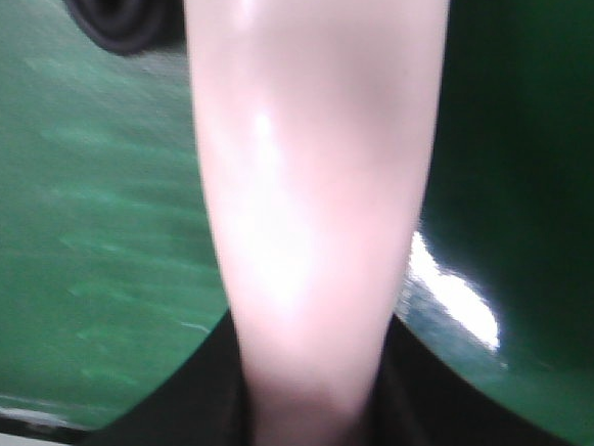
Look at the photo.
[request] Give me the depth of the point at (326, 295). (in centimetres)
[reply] Somewhere near 8.6 cm.
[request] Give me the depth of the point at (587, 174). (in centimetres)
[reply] Somewhere near 14.8 cm.
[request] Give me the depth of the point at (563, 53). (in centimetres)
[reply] Somewhere near 13.4 cm.
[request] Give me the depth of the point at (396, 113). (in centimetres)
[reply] Somewhere near 8.2 cm.
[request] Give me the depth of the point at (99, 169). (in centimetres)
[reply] Somewhere near 16.5 cm.
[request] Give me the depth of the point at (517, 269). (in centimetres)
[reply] Somewhere near 16.6 cm.
